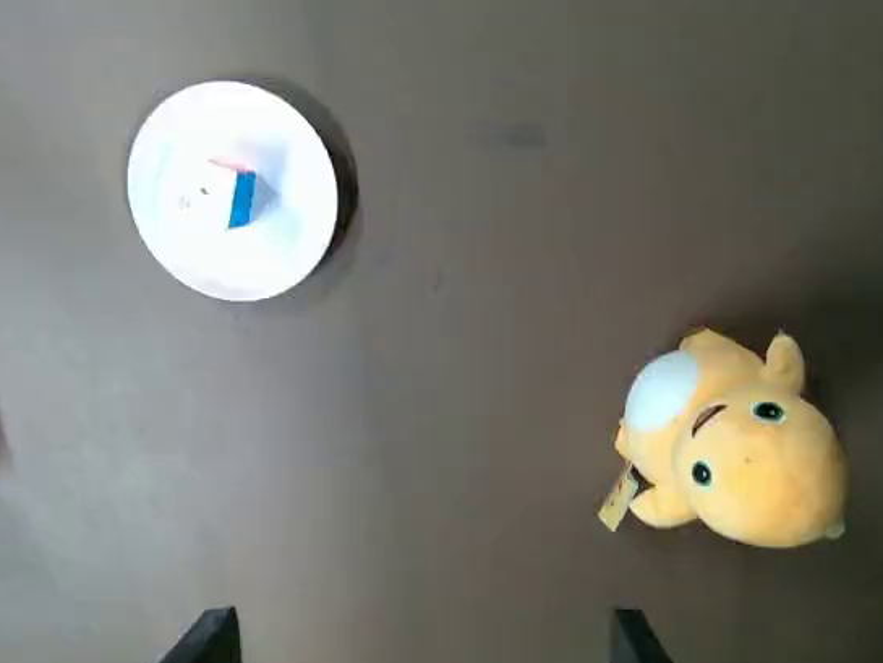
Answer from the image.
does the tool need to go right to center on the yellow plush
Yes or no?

yes

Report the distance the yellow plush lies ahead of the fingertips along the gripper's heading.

about 25.9 cm

